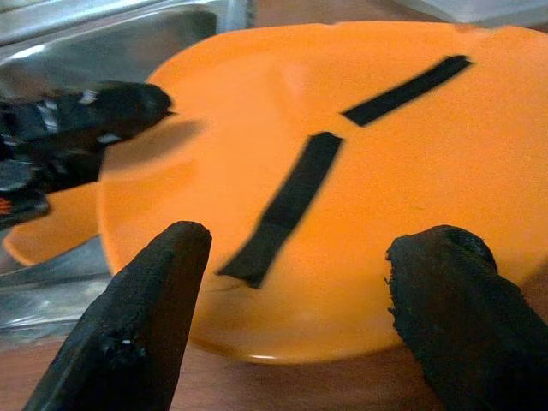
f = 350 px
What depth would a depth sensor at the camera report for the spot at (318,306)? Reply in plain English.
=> 10 cm or so.
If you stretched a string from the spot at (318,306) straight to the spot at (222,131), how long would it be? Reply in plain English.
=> ~11 cm
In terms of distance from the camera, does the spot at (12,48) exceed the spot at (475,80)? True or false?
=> True
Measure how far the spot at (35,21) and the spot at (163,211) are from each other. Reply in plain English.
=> 52 cm or so.
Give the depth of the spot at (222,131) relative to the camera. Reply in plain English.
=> Roughly 18 cm.
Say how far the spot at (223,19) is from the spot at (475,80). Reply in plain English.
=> Roughly 27 cm.
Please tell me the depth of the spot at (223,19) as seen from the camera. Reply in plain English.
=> Looks like 35 cm.
